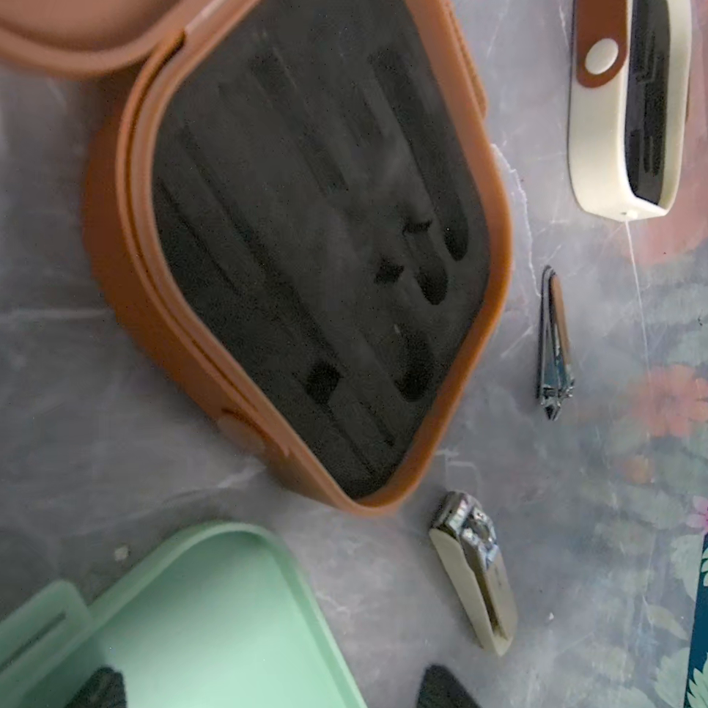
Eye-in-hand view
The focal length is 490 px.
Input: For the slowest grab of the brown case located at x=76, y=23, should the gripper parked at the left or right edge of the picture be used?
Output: right
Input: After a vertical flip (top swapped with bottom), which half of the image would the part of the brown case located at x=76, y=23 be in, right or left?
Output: left
